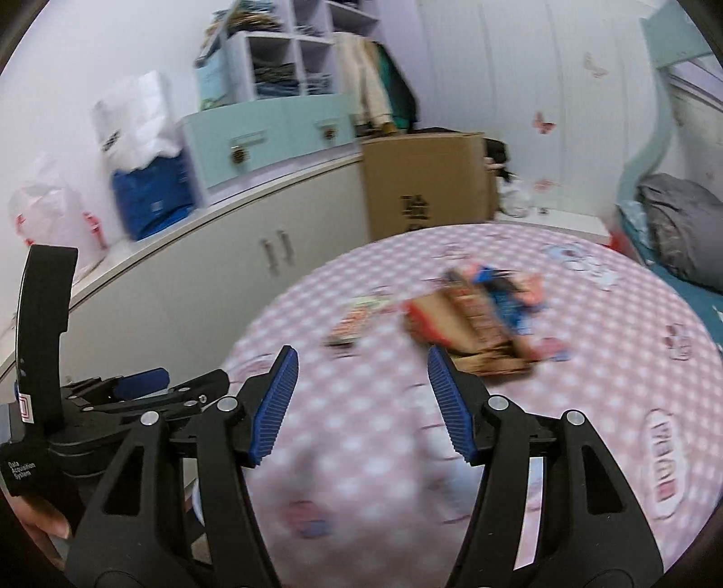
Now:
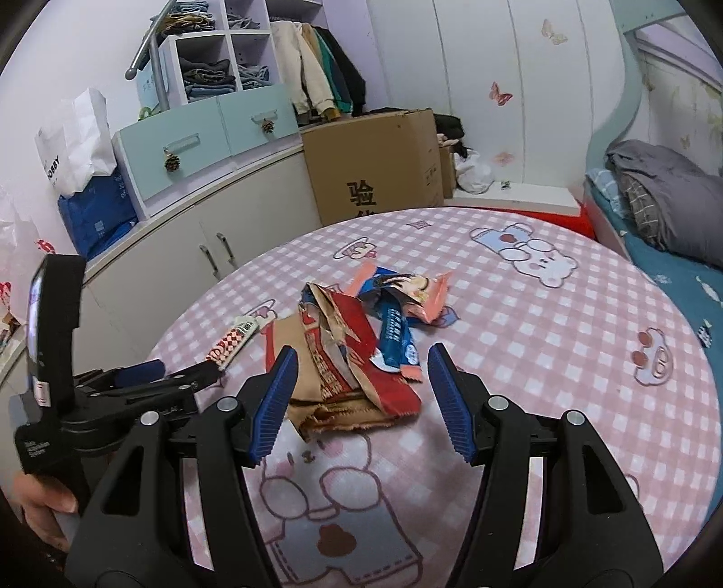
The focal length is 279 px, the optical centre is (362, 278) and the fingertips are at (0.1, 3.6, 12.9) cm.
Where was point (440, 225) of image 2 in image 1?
[515, 238]
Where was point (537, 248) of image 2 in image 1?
[592, 262]
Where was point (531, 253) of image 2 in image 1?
[587, 265]
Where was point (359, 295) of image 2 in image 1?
[476, 284]
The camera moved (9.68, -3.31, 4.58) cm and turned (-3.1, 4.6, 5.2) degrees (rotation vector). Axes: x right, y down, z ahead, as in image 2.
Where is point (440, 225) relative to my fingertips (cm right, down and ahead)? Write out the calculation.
Match in image 1: (515, 238)
Lens distortion: too large to triangulate
Estimated depth ≈ 35.4 cm
Right of the camera ≈ 10.3 cm
Down from the camera ≈ -7.1 cm
Offset = (right, down, depth) - fingertips = (10.3, -7.1, 35.4) - (0.1, 3.6, 12.9) = (10.2, -10.7, 22.5) cm
Between the fingers? no
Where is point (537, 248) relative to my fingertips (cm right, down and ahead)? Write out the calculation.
Match in image 1: (592, 262)
Lens distortion: too large to triangulate
Estimated depth ≈ 27.0 cm
Right of the camera ≈ 19.9 cm
Down from the camera ≈ -3.4 cm
Offset = (right, down, depth) - fingertips = (19.9, -3.4, 27.0) - (0.1, 3.6, 12.9) = (19.8, -7.0, 14.1) cm
Between the fingers? no
